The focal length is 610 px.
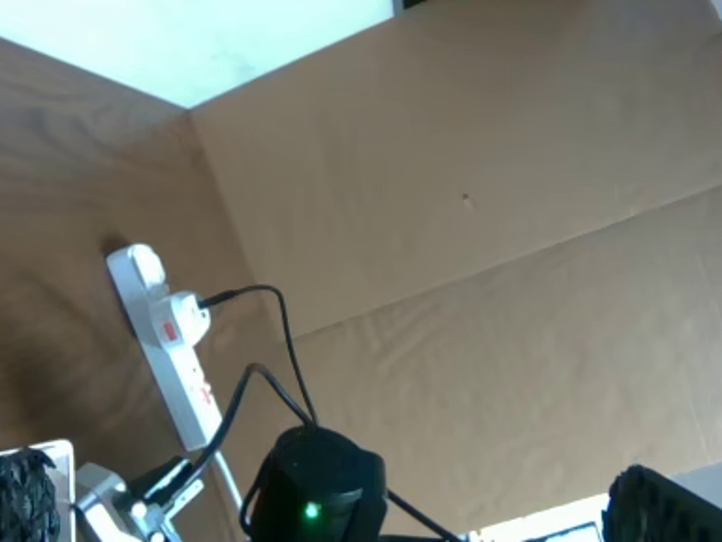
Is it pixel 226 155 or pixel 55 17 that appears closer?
pixel 55 17

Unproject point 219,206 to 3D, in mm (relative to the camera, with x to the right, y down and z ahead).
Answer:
(-224, -102, 955)

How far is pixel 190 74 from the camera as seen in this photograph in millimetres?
829

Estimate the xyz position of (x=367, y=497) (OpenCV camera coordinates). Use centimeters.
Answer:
(0.3, 12.0, 32.2)

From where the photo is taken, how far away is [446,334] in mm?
977

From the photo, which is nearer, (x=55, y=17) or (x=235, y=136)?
(x=55, y=17)

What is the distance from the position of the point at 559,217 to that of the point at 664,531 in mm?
891

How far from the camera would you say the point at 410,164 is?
94.8 centimetres

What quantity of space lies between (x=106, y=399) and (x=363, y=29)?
68.0 centimetres

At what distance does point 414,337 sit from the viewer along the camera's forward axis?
98.4cm

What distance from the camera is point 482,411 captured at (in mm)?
984

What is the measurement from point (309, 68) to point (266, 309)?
0.389 metres

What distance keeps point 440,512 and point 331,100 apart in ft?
2.268

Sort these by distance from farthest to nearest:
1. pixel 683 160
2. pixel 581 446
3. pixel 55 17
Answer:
pixel 581 446, pixel 683 160, pixel 55 17

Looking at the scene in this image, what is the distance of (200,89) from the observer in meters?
0.908

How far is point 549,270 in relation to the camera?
3.095ft

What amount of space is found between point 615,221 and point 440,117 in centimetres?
30.1

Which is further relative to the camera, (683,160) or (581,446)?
(581,446)

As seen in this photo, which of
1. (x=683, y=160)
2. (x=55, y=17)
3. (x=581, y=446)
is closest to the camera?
(x=55, y=17)

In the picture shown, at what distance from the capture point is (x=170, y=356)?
0.569 metres

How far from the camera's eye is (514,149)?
3.034ft

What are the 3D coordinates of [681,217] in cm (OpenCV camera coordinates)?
(46.6, -7.8, 90.8)

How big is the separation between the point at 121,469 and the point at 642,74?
0.841m
